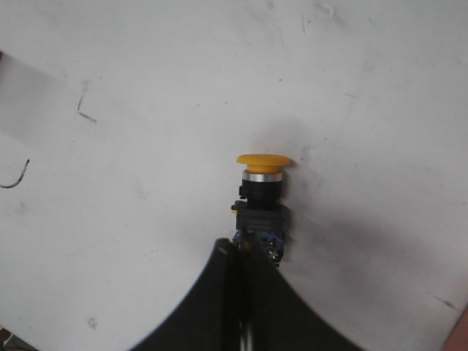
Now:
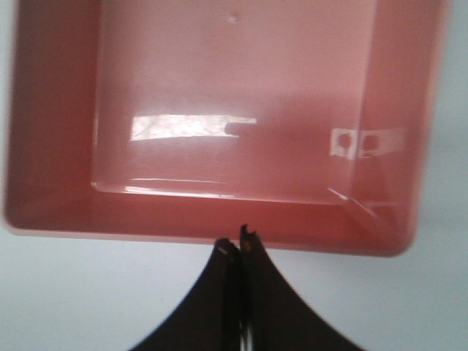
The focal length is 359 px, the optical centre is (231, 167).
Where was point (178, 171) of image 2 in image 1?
out of view
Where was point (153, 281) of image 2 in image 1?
out of view
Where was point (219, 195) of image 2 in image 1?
out of view
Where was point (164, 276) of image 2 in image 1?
out of view
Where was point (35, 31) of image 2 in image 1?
out of view
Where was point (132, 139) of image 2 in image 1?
out of view
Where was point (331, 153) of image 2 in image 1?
out of view
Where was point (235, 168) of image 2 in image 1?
out of view
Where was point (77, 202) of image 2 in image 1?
out of view
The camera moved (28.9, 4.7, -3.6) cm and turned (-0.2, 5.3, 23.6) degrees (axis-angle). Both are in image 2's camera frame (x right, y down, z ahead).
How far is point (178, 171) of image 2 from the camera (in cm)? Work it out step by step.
Same point in image 1: out of view, so can't triangulate
Depth ≈ 30.2 cm
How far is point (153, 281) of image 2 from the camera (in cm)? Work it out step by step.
Same point in image 1: out of view, so can't triangulate
Depth ≈ 31.6 cm
